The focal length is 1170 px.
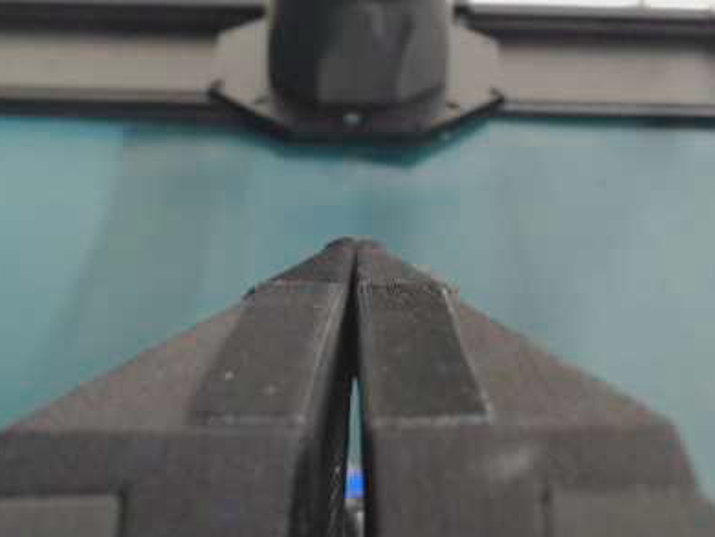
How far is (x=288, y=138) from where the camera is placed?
27.44 inches

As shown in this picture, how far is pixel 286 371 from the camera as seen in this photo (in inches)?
3.13

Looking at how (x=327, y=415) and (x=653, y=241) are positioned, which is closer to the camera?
(x=327, y=415)

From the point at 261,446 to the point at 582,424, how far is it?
1.9cm

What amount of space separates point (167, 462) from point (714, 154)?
688 millimetres

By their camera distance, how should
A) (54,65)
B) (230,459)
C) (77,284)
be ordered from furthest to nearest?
(54,65)
(77,284)
(230,459)

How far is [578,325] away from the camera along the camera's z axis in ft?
1.816

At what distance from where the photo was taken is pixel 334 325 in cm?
9.2

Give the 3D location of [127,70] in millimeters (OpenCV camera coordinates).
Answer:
(-156, -134, 788)

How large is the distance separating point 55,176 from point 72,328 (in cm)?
15.0

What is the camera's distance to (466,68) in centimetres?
76.3

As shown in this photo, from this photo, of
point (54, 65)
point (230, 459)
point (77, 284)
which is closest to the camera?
point (230, 459)

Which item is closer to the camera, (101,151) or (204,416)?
(204,416)

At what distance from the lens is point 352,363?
0.102 meters

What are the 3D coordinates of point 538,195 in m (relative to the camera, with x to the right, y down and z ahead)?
(0.102, -0.041, 0.657)

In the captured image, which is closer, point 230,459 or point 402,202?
point 230,459

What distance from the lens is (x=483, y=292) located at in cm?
57.4

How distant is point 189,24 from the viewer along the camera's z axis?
0.852 m

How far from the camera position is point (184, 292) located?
0.571 meters

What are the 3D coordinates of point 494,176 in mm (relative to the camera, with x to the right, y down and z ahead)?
(79, -53, 673)

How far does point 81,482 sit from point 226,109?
0.670m

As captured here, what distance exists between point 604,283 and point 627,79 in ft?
0.850

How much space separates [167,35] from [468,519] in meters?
0.816
